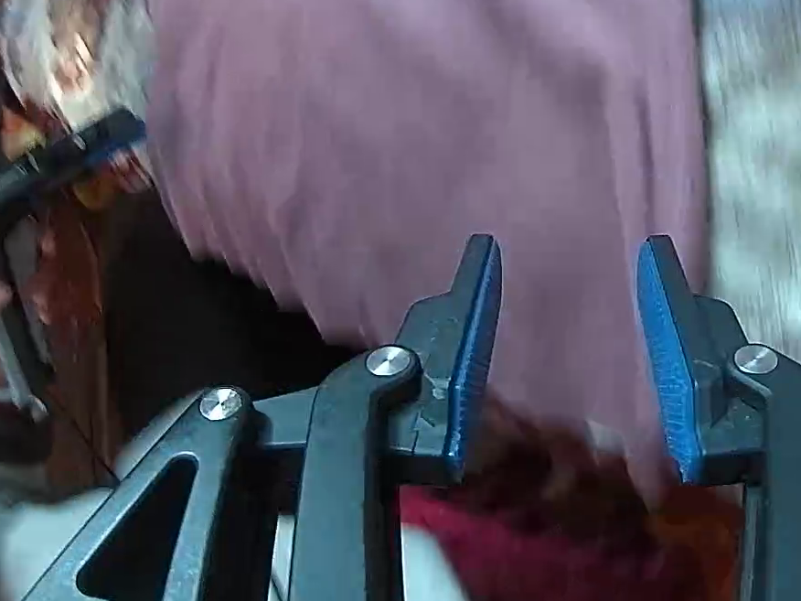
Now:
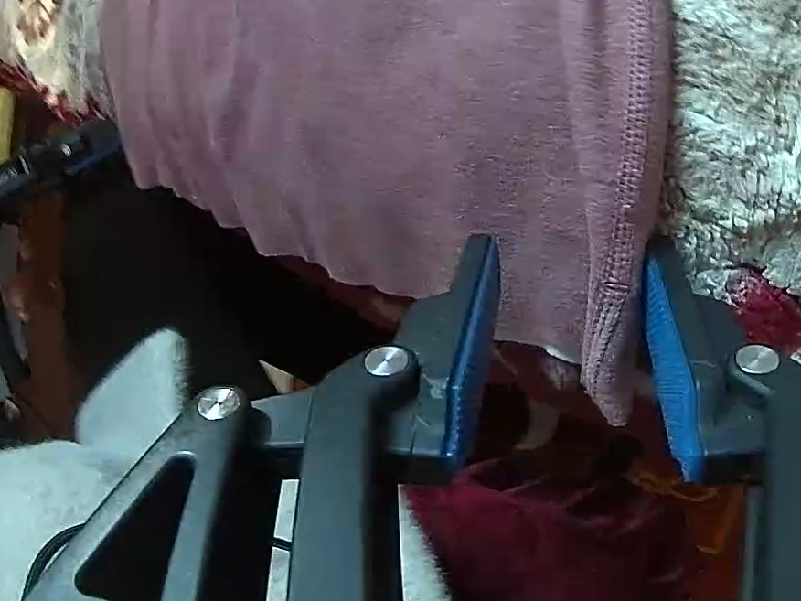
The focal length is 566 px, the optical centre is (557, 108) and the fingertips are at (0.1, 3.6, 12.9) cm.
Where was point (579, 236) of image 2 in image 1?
[624, 347]
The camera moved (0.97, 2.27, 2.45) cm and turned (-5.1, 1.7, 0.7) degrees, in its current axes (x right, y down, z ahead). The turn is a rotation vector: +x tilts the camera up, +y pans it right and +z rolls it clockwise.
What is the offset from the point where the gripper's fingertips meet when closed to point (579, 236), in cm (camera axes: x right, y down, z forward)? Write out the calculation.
In image 1: (624, 347)
Lens distortion: too large to triangulate
Depth by eye: about 12.1 cm
Right of the camera = (x - centre x) * depth / focal length = (579 - 557) * 12.1 / 566 = 0.5 cm
Down from the camera = (y - centre y) * depth / focal length = (236 - 108) * 12.1 / 566 = 2.7 cm
From the fingertips = (right, down, depth) - fingertips = (0.5, 2.7, 12.1) - (0.1, 3.6, 12.9) = (0.4, -0.9, -0.8) cm
If I closed now, would that point be between the fingertips? maybe
